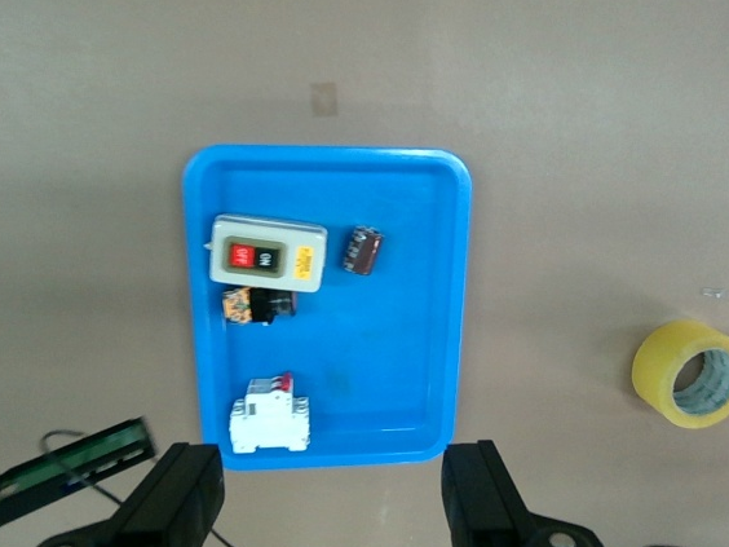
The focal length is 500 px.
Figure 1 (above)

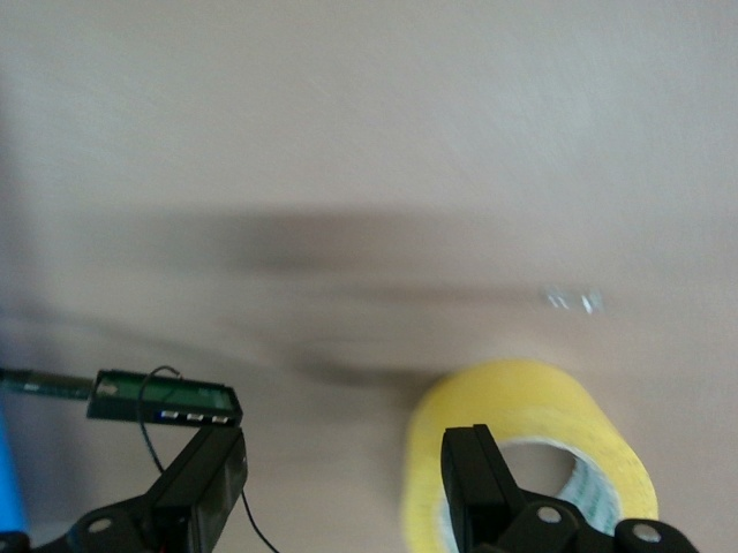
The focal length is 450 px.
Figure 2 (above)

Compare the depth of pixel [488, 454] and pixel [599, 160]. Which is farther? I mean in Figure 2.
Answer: Pixel [599, 160].
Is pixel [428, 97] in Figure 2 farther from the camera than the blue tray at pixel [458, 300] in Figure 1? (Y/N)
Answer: N.
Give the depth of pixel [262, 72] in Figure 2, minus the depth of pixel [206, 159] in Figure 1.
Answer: -23.6 centimeters.
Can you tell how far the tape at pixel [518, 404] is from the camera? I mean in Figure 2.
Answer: 19.0 centimeters.
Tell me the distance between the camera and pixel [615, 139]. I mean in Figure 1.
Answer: 50.2 centimeters.
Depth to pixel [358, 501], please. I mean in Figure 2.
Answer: 25.6 centimeters.
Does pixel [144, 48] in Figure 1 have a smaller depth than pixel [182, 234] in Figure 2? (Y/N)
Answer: N.
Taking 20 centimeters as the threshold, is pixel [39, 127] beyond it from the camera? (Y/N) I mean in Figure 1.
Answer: Y.
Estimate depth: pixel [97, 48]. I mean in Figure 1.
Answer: 43.4 centimeters.
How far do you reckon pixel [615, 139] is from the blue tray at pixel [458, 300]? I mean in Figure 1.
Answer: 22.8 centimeters.
